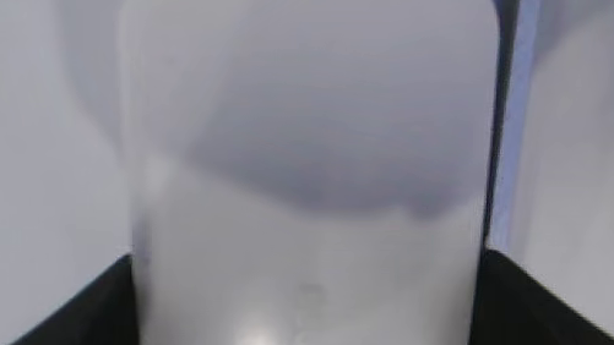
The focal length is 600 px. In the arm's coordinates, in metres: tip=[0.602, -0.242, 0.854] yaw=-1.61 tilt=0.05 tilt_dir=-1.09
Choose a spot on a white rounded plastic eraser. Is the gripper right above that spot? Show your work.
White rounded plastic eraser: at (309, 211)
Where the gripper would land: (308, 289)
Gap right in the image ≈ 0.000 m
Gap up in the image ≈ 0.026 m
Image right, in the arm's axes = (cos(yaw), sin(yaw)) = (cos(-1.61), sin(-1.61)) = (-0.039, -0.999)
Image up, in the arm's axes = (-sin(yaw), cos(yaw)) = (0.999, -0.039)
Move = gap right · image right + gap up · image up = 0.000 · (-0.039, -0.999) + 0.026 · (0.999, -0.039) = (0.026, -0.001) m
New position = tip + move = (0.602, -0.242) + (0.026, -0.001) = (0.628, -0.243) m
Length of the move = √(0.026² + (-0.001)²) = 0.026 m
Lined up (within 0.02 m)? 0.026 ≥ 0.02, so no
